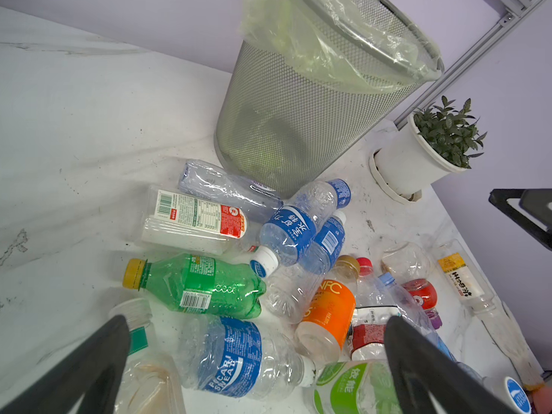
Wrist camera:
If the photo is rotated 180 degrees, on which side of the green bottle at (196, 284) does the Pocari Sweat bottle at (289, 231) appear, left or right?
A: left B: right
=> A: left
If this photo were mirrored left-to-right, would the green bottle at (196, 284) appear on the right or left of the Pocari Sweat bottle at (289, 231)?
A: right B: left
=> A: right
